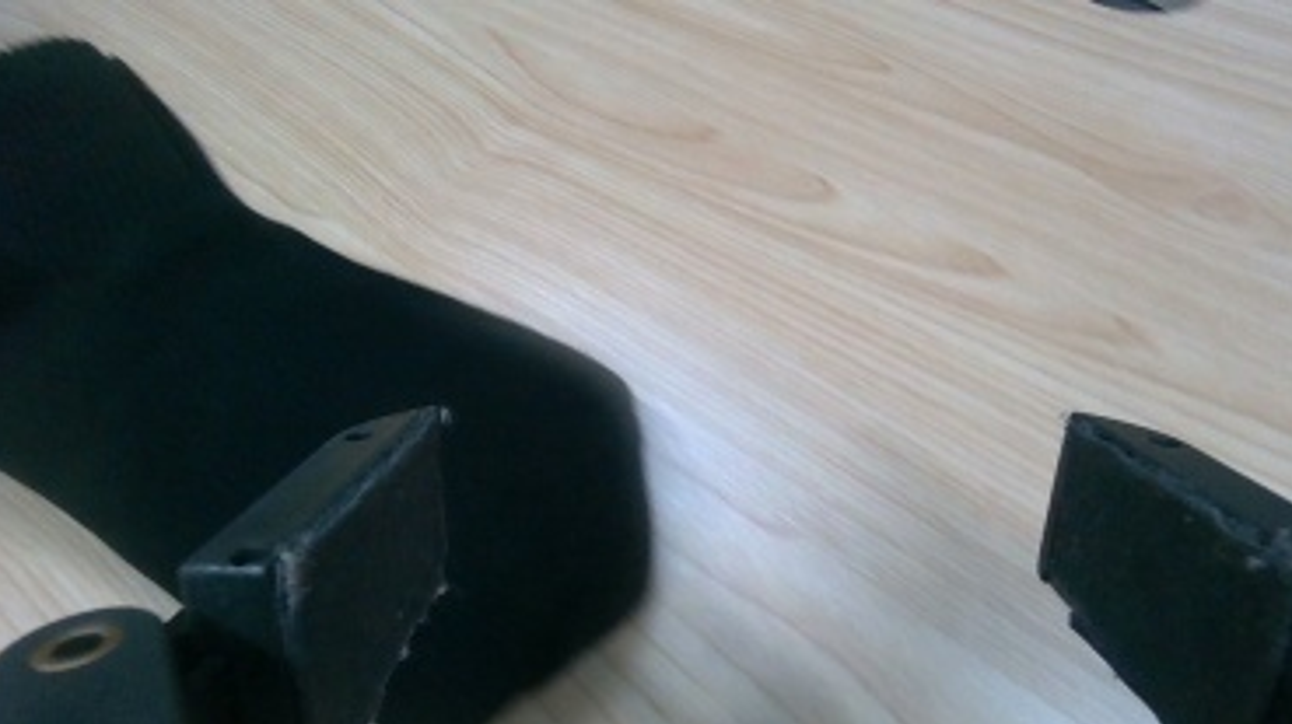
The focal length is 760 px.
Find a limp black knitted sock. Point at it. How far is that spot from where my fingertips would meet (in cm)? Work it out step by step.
Where the fingertips would meet: pixel (727, 463), depth ≈ 11.2 cm
Limp black knitted sock: pixel (159, 344), depth ≈ 17.9 cm
Ahead = object depth - fingertip depth = 17.9 - 11.2 = 6.7 cm
Right of the fingertips ≈ -12.9 cm
Down from the fingertips ≈ -2.4 cm
Distance = sqrt(ahead^2 + right^2 + down^2) = sqrt(6.7^2 + (-12.9)^2 + (-2.4)^2) = 14.7 cm
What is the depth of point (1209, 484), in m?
0.075
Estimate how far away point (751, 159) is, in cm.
22.3
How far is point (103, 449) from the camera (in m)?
0.163
